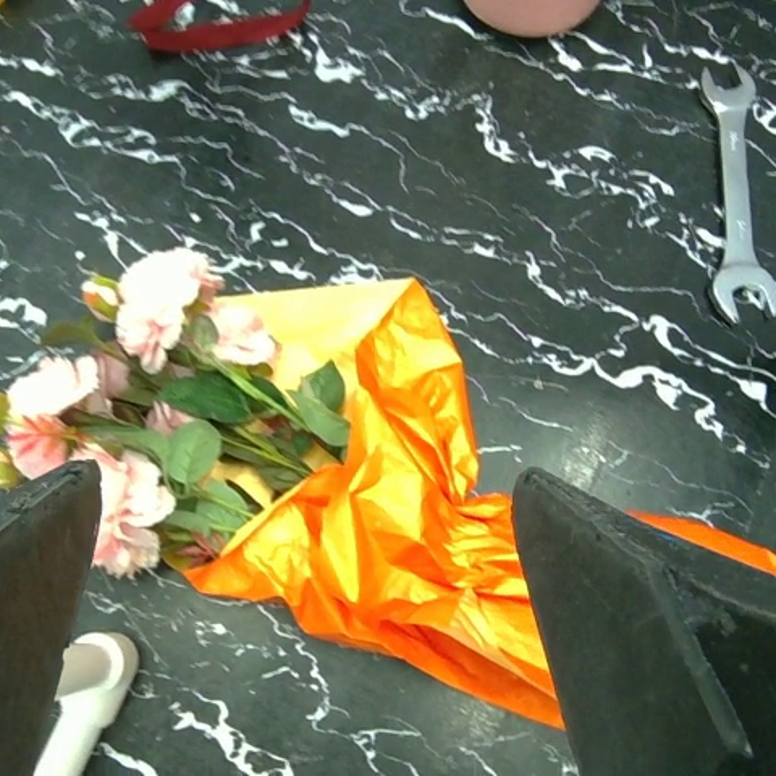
To get closer to the green leaf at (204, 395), which way should the gripper slide sideways in the camera's view, left or right? Return JSON.
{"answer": "left"}
In standard image coordinates, is the x value of the green leaf less than half the image width? Return JSON.
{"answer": "yes"}
